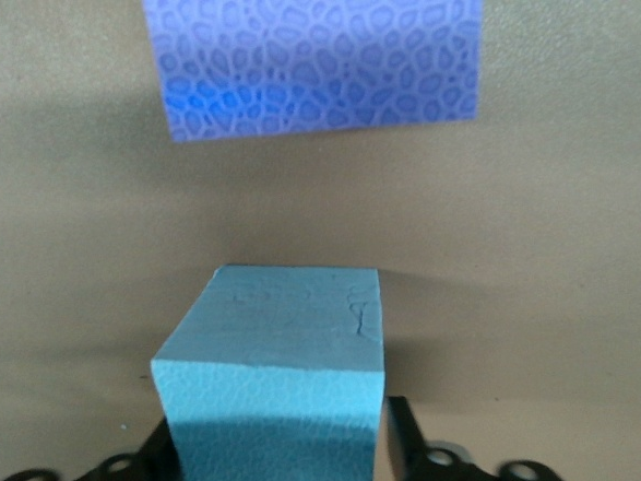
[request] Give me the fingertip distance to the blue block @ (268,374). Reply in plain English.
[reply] Measured at the fingertips, my distance to the blue block @ (268,374) is 6.7 centimeters.
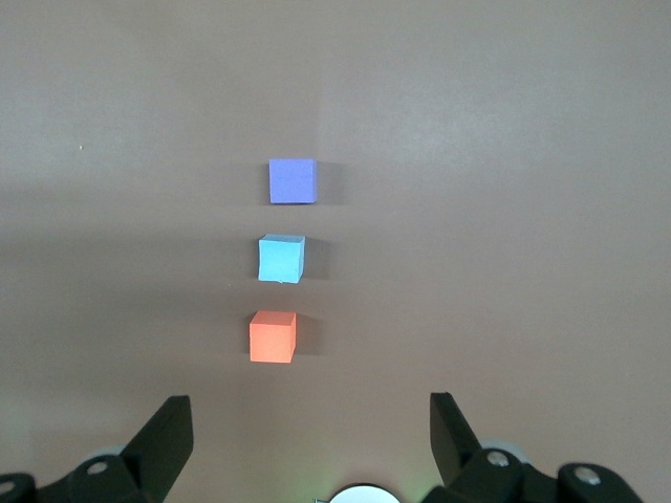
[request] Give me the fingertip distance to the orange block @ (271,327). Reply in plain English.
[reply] Measured at the fingertips, my distance to the orange block @ (271,327) is 44.9 centimeters.
